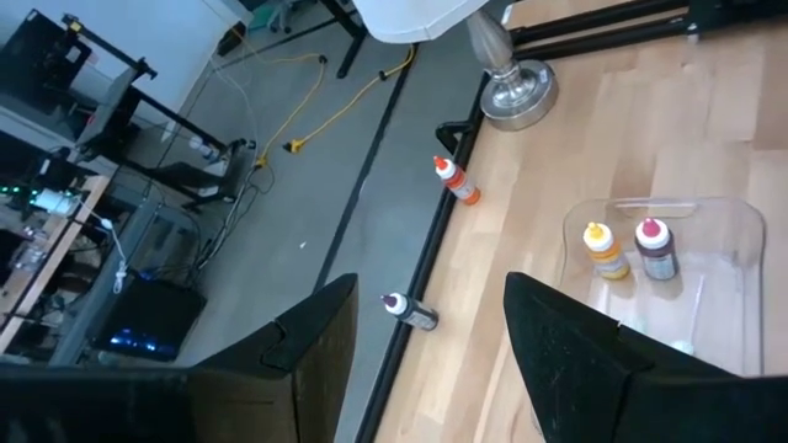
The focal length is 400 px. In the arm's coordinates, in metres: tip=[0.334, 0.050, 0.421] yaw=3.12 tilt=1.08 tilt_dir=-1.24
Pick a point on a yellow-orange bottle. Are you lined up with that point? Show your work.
Yellow-orange bottle: pixel (605, 251)
Going straight down, the gripper lands: below the image
Error right in the image ≈ 0.034 m
Error up in the image ≈ 0.180 m
Image right, in the arm's axes = (cos(yaw), sin(yaw)) = (cos(3.12), sin(3.12)) = (-1.000, 0.022)
Image up, in the arm's axes = (-sin(yaw), cos(yaw)) = (-0.022, -1.000)
Move = error right × image right + error up × image up = 0.034 × (-1.000, 0.022) + 0.180 × (-0.022, -1.000) = (-0.038, -0.179) m
Goal = tip + move = (0.334, 0.050) + (-0.038, -0.179) = (0.296, -0.129) m
Length of the move = √((-0.038)² + (-0.179)²) = 0.183 m
Lined up (within 0.02 m)? 0.183 ≥ 0.02, so no
